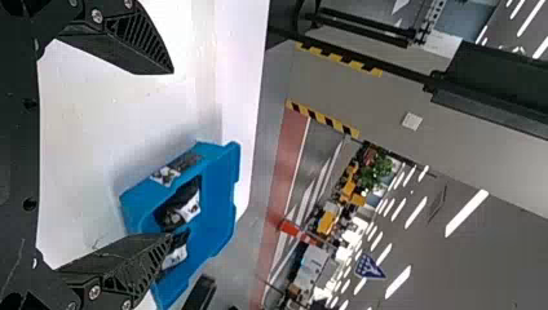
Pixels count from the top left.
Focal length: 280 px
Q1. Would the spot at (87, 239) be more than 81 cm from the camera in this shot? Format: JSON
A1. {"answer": false}

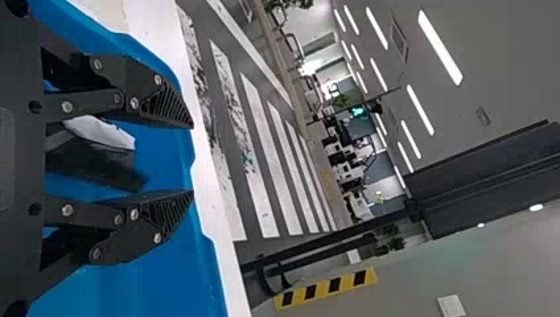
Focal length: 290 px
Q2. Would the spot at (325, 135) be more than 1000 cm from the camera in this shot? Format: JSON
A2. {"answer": false}

